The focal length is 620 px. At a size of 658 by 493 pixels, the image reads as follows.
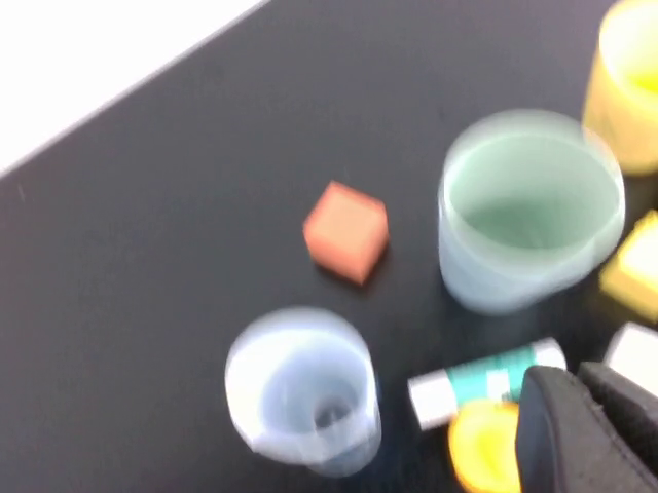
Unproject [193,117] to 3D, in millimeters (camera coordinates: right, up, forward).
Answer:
(-105, 105, 480)

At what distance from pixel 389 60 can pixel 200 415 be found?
0.975ft

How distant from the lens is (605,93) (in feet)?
1.196

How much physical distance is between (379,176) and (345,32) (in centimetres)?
14.3

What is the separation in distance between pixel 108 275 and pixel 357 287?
0.550 feet

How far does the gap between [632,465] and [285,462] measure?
29.2 cm

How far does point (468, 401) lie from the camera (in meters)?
0.335

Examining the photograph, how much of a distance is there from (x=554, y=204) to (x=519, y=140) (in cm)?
4.7

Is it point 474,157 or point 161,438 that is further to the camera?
point 161,438

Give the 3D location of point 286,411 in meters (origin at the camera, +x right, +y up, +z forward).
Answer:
(-0.021, -0.072, 0.286)

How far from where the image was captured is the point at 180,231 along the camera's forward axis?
43.2 centimetres

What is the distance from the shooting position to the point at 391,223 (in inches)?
16.42

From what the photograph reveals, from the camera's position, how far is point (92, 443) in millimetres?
367

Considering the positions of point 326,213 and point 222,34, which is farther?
point 222,34

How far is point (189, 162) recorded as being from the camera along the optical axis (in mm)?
460

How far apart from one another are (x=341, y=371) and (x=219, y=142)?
24.8cm

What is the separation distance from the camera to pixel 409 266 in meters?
0.401

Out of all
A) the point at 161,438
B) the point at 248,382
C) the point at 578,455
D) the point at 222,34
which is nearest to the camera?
the point at 578,455

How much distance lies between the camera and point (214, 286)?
16.09 inches

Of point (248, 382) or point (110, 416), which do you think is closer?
point (248, 382)

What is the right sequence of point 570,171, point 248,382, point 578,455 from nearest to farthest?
point 578,455 < point 248,382 < point 570,171

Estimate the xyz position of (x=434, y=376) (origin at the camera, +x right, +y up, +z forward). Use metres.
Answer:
(0.059, -0.071, 0.362)

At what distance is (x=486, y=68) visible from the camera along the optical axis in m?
0.468
